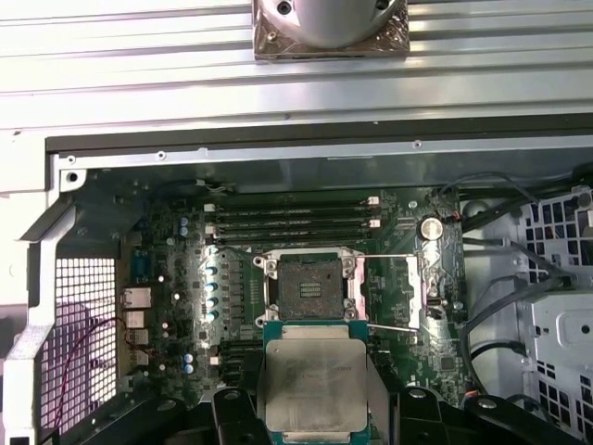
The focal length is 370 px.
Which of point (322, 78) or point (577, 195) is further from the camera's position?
point (322, 78)

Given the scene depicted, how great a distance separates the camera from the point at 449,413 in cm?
10.8

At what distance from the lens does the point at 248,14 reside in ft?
1.265

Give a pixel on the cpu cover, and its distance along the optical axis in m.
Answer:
[414,283], 0.310 m

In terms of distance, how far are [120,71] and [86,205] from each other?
22.1cm

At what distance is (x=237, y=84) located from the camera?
14.90 inches

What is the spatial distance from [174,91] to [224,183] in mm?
132

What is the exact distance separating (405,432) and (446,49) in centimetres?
38.7

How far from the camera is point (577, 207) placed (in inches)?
10.92

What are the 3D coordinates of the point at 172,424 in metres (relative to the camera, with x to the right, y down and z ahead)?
(-0.033, 0.054, 0.099)

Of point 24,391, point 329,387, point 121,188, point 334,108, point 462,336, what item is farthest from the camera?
point 334,108

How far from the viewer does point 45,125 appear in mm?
373

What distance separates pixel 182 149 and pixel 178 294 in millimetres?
179

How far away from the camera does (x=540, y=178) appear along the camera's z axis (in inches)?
13.04

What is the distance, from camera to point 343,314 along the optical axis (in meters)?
0.330

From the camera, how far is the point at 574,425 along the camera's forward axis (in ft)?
0.959

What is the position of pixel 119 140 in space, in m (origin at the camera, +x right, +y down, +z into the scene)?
(-0.095, -0.047, 0.199)

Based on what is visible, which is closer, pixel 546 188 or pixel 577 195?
pixel 577 195
